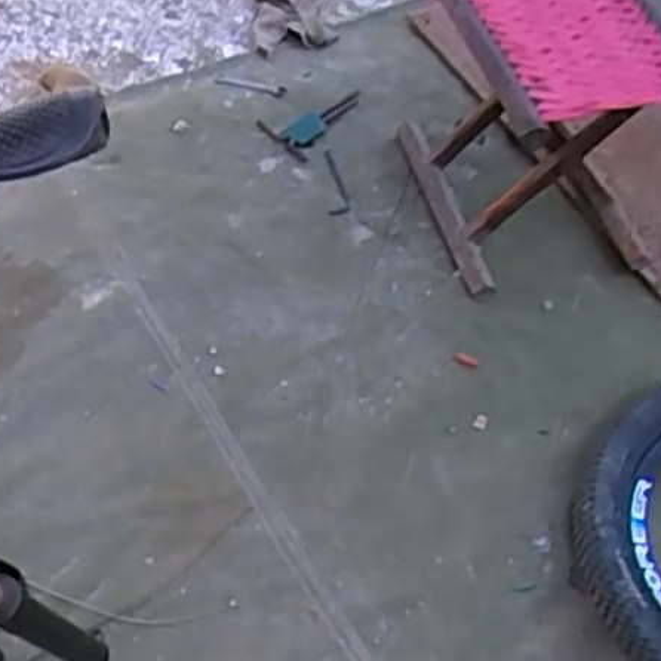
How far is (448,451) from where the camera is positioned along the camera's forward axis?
3.605 ft

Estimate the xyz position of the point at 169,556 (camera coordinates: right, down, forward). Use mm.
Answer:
(-172, 241, 1023)

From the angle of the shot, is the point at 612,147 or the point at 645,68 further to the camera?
the point at 612,147

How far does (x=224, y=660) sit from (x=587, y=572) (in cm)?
37.3

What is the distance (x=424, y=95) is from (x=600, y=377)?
484mm

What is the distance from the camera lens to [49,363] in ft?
3.791

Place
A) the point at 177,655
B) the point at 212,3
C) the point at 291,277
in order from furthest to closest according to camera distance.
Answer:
the point at 212,3 > the point at 291,277 > the point at 177,655

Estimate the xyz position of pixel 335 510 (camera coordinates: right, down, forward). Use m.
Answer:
(0.006, 0.197, 1.060)

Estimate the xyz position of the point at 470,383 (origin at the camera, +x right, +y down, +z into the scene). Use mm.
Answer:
(164, 62, 1147)

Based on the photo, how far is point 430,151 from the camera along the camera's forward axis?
1333 millimetres

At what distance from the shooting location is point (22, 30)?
1.543 metres

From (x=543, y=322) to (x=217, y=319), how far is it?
400 millimetres

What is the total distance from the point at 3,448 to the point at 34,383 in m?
0.095

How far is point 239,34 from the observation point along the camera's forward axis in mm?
1477

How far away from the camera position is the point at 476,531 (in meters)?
1.046

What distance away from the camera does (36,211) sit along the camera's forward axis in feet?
4.258

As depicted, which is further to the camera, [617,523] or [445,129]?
[445,129]

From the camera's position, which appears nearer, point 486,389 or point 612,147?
point 486,389

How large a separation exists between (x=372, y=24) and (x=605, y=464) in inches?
30.07

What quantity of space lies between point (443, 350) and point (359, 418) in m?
0.134

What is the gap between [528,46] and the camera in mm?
1047

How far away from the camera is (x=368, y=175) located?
4.422ft

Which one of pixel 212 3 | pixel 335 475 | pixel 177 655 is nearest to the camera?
pixel 177 655
